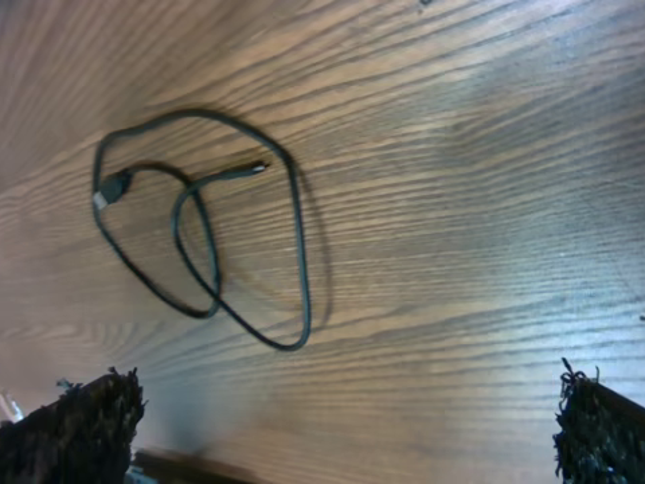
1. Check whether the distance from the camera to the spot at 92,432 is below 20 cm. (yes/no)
yes
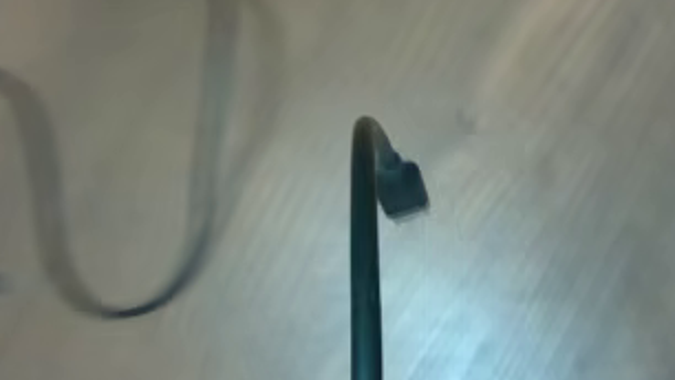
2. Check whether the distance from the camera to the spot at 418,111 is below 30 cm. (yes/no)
no
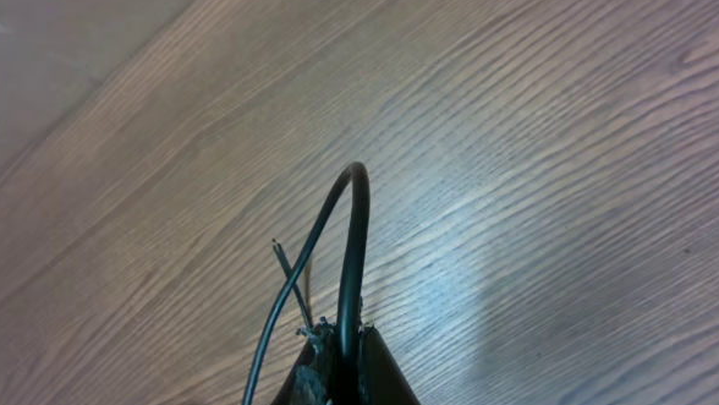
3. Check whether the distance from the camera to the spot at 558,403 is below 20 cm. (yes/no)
no
